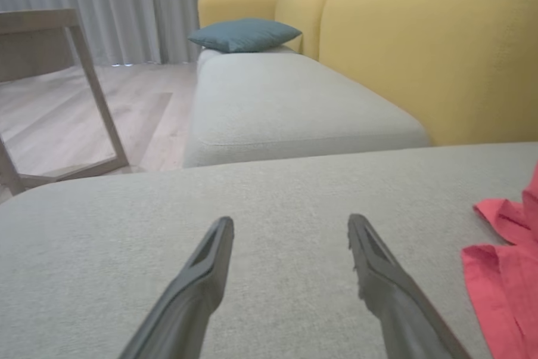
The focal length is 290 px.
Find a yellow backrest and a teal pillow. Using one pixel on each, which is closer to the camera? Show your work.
Yellow backrest: at (475, 45), depth ≈ 58.1 cm
Teal pillow: at (248, 35), depth ≈ 150.9 cm
Compare the depths: 58.1 < 150.9
Closer: yellow backrest
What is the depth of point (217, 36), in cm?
152.5
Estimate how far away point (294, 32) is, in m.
1.638
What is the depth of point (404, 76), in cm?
80.9
